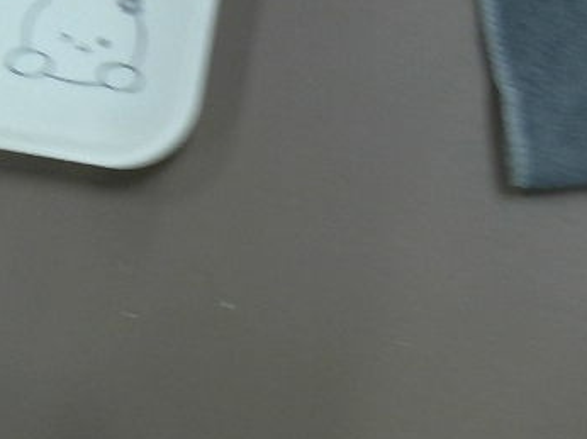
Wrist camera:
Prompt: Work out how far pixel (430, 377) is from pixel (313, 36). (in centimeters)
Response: Roughly 15.3 cm

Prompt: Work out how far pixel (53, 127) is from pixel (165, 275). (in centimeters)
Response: Roughly 8.1 cm

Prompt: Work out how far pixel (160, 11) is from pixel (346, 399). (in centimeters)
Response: Roughly 18.6 cm

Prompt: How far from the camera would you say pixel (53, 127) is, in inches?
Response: Roughly 13.6 in

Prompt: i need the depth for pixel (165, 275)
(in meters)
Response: Roughly 0.331 m

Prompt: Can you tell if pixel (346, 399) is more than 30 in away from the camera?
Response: No

